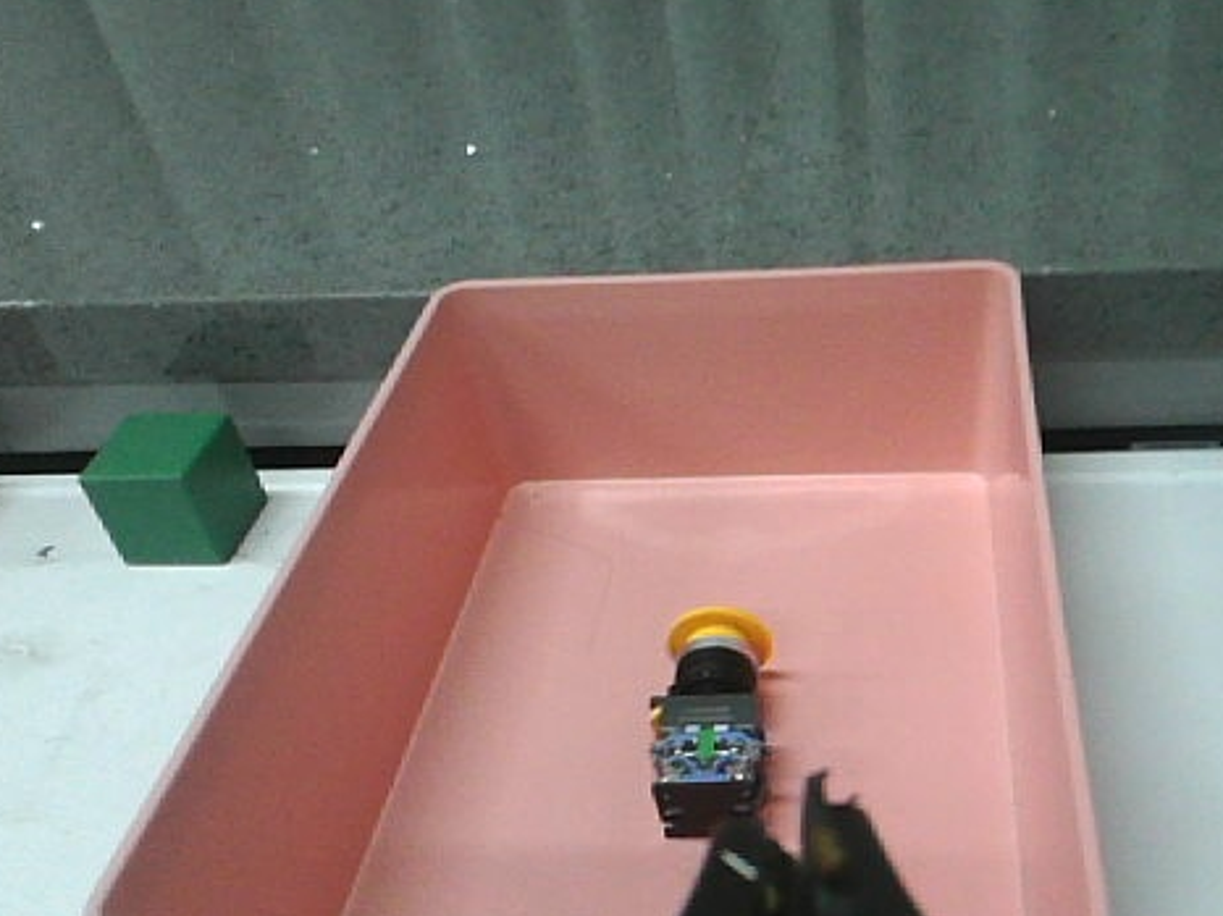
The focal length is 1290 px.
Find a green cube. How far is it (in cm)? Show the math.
Position in the image: (177, 489)
Opposite edges: (173, 413), (173, 562)
Apparent span = 562 - 413 = 149 px
Physical span: about 6.6 cm
Depth = focal length * physical span / apparent span = 1290 * 6.6 / 149 = 57.1 cm
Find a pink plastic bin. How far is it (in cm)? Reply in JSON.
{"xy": [397, 875], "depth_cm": 43.4}
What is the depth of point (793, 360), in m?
0.540
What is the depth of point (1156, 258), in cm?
53.1
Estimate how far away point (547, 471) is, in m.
0.588
